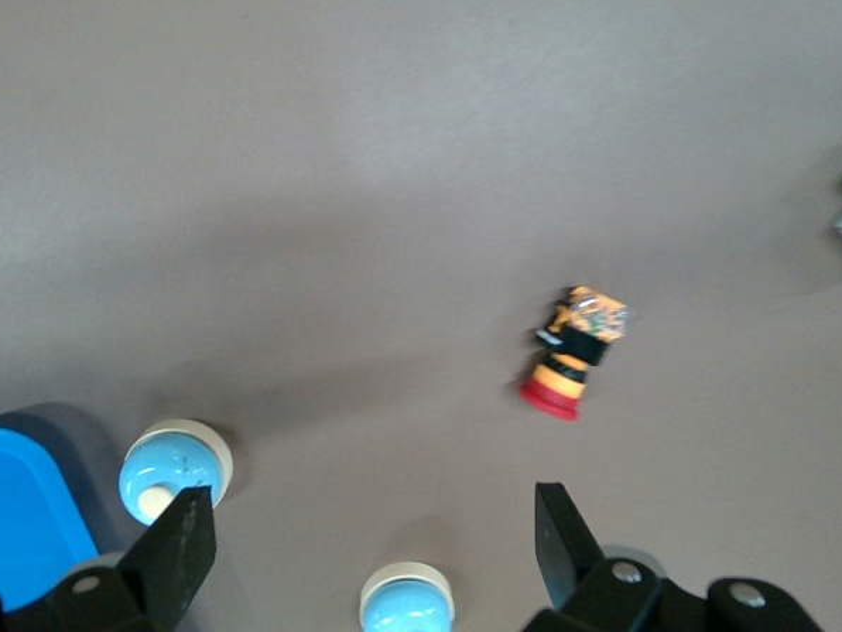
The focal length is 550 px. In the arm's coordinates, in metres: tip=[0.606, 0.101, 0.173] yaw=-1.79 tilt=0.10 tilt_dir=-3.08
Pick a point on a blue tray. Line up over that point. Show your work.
Blue tray: pixel (21, 533)
Going straight down, the gripper lands at: (381, 331)
Gap right in the image ≈ -0.234 m
Gap up in the image ≈ -0.127 m
Image right, in the arm's axes = (cos(yaw), sin(yaw)) = (cos(-1.79), sin(-1.79)) = (-0.217, -0.976)
Image up, in the arm's axes = (-sin(yaw), cos(yaw)) = (0.976, -0.217)
Move = gap right × image right + gap up × image up = -0.234 × (-0.217, -0.976) + (-0.127) × (0.976, -0.217) = (-0.073, 0.256) m
Target = tip + move = (0.606, 0.101) + (-0.073, 0.256) = (0.533, 0.357) m
Length of the move = √((-0.073)² + 0.256²) = 0.266 m
Already lined up (within 0.02 m)? 0.266 ≥ 0.02, so no
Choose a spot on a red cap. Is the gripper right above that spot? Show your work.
Red cap: pixel (546, 399)
Going straight down, the gripper lands at: (381, 331)
Gap right in the image ≈ 0.098 m
Gap up in the image ≈ -0.039 m
Image right, in the arm's axes = (cos(yaw), sin(yaw)) = (cos(-1.79), sin(-1.79)) = (-0.217, -0.976)
Image up, in the arm's axes = (-sin(yaw), cos(yaw)) = (0.976, -0.217)
Move = gap right × image right + gap up × image up = 0.098 × (-0.217, -0.976) + (-0.039) × (0.976, -0.217) = (-0.059, -0.087) m
Target = tip + move = (0.606, 0.101) + (-0.059, -0.087) = (0.547, 0.014) m
Length of the move = √((-0.059)² + (-0.087)²) = 0.105 m
Lined up (within 0.02 m)? 0.105 ≥ 0.02, so no
